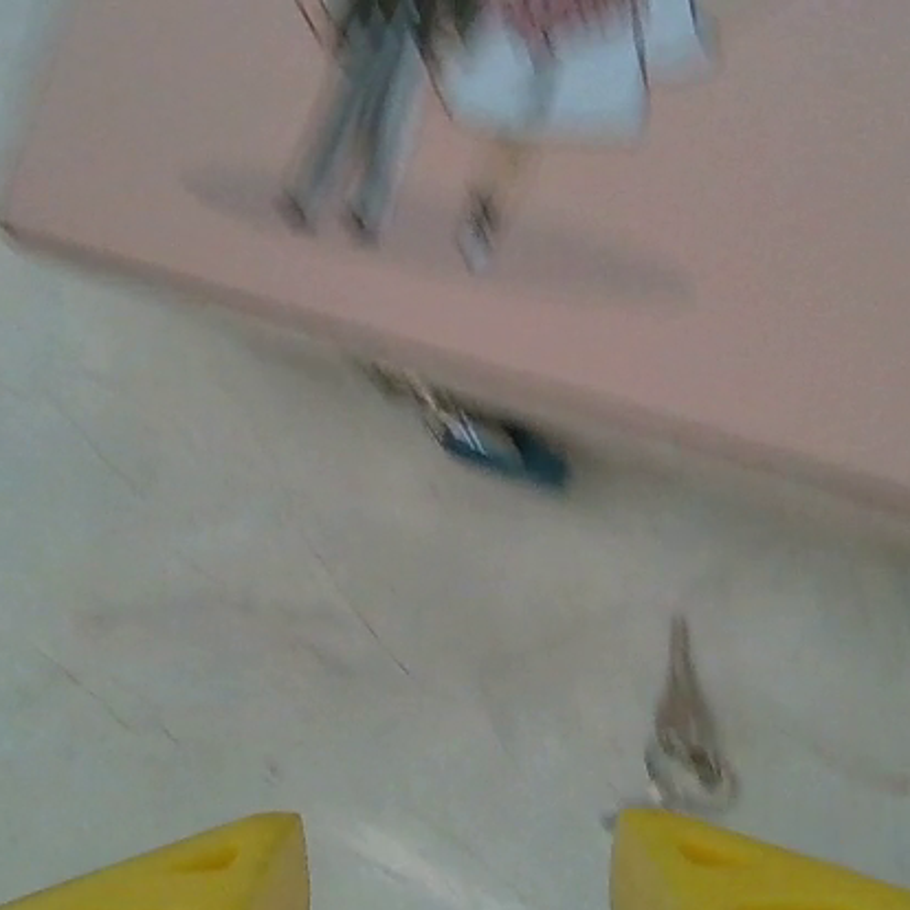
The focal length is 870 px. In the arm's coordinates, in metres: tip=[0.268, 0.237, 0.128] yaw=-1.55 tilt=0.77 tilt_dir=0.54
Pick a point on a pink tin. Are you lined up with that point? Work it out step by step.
Pink tin: pixel (893, 264)
Spot straight below the gripper: (680, 768)
Error right in the image ≈ 0.049 m
Error up in the image ≈ 0.070 m
Image right, in the arm's axes = (cos(yaw), sin(yaw)) = (cos(-1.55), sin(-1.55)) = (0.021, -1.000)
Image up, in the arm's axes = (-sin(yaw), cos(yaw)) = (1.000, 0.021)
Move = error right · image right + error up · image up = 0.049 · (0.021, -1.000) + 0.070 · (1.000, 0.021) = (0.071, -0.048) m
Target = tip + move = (0.268, 0.237) + (0.071, -0.048) = (0.339, 0.189) m
Distance to move = √(0.071² + (-0.048)²) = 0.086 m
Lined up (within 0.02 m)? 0.086 ≥ 0.02, so no
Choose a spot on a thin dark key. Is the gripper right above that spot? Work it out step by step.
Thin dark key: pixel (689, 726)
Spot straight below the gripper: (680, 768)
Error right in the image ≈ 0.003 m
Error up in the image ≈ 0.009 m
Image right, in the arm's axes = (cos(yaw), sin(yaw)) = (cos(-1.55), sin(-1.55)) = (0.021, -1.000)
Image up, in the arm's axes = (-sin(yaw), cos(yaw)) = (1.000, 0.021)
Move = error right · image right + error up · image up = 0.003 · (0.021, -1.000) + 0.009 · (1.000, 0.021) = (0.009, -0.003) m
Target = tip + move = (0.268, 0.237) + (0.009, -0.003) = (0.277, 0.234) m
Distance to move = √(0.009² + (-0.003)²) = 0.009 m
Lined up (within 0.02 m)? 0.009 < 0.02, so yes
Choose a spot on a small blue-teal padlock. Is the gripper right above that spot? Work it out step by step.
Small blue-teal padlock: pixel (502, 447)
Spot straight below the gripper: (680, 768)
Error right in the image ≈ -0.023 m
Error up in the image ≈ 0.066 m
Image right, in the arm's axes = (cos(yaw), sin(yaw)) = (cos(-1.55), sin(-1.55)) = (0.021, -1.000)
Image up, in the arm's axes = (-sin(yaw), cos(yaw)) = (1.000, 0.021)
Move = error right · image right + error up · image up = -0.023 · (0.021, -1.000) + 0.066 · (1.000, 0.021) = (0.066, 0.024) m
Target = tip + move = (0.268, 0.237) + (0.066, 0.024) = (0.334, 0.261) m
Distance to move = √(0.066² + 0.024²) = 0.070 m
Lined up (within 0.02 m)? 0.070 ≥ 0.02, so no
